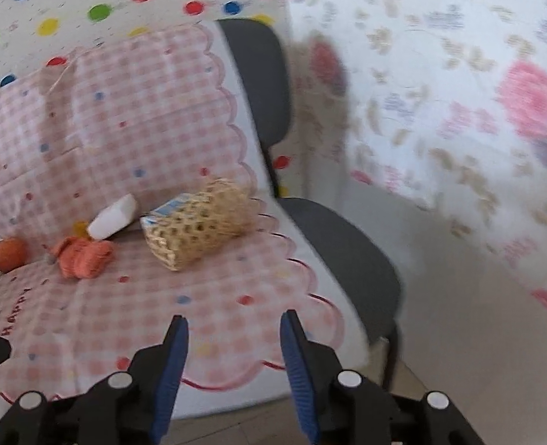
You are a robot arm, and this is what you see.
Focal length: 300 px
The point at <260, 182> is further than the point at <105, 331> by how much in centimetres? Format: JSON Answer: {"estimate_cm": 27.6}
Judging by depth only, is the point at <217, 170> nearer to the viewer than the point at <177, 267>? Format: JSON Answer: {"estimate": false}
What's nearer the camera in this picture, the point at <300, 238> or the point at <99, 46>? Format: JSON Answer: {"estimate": "point at <300, 238>"}
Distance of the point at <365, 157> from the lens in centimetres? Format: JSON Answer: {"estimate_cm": 66.0}
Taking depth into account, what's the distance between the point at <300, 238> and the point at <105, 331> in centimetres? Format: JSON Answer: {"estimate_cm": 27.3}
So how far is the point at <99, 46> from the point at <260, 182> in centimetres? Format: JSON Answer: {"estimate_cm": 47.3}
